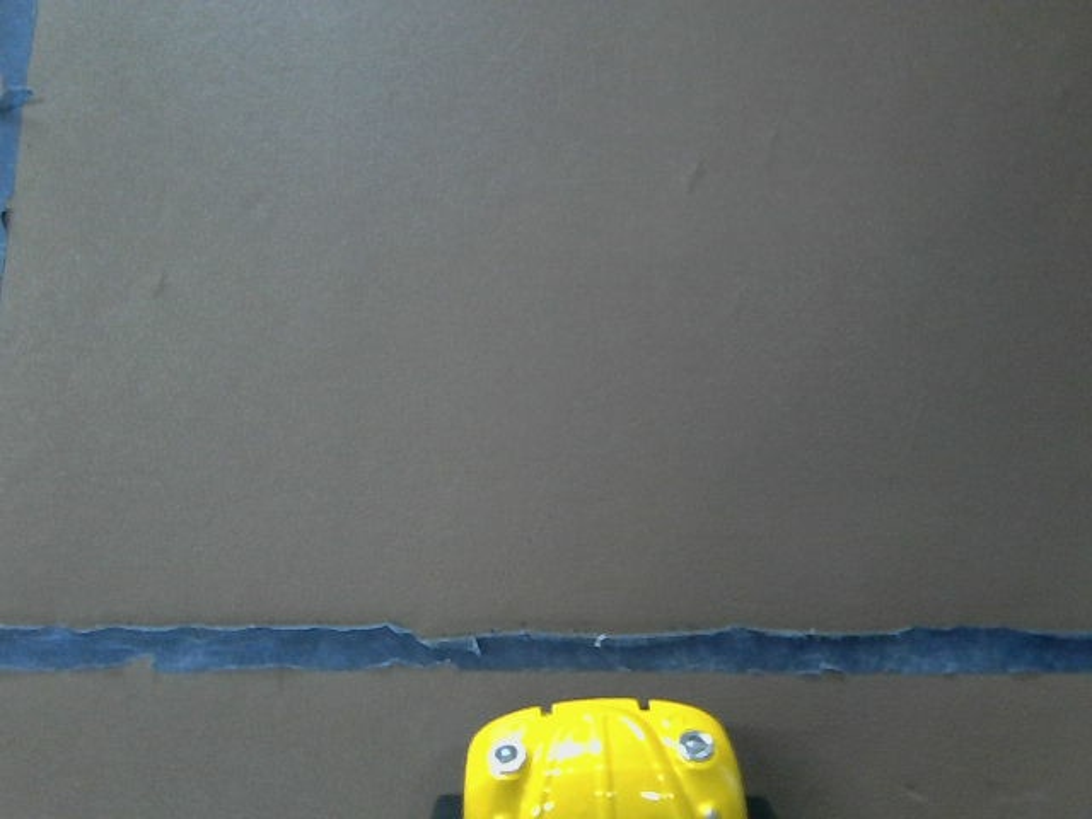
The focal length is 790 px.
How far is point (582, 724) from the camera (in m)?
0.136
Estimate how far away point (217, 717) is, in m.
0.163
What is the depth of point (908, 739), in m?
0.162
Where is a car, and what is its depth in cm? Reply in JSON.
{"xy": [577, 758], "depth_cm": 13.1}
